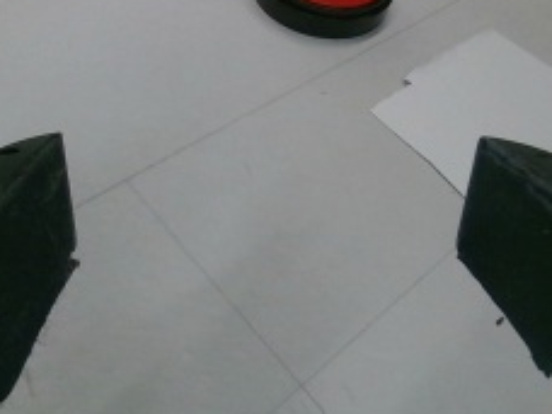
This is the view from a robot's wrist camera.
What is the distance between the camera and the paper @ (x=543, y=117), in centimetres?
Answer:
Its depth is about 24.3 centimetres.
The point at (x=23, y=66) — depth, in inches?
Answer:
About 8.0 inches.
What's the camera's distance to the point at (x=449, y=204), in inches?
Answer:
The camera is 8.0 inches from the point at (x=449, y=204).
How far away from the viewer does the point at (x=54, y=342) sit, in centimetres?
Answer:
Somewhere near 14.5 centimetres.
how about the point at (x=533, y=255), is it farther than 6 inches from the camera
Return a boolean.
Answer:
False
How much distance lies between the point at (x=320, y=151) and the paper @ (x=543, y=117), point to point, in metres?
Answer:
The distance is about 0.109 metres.
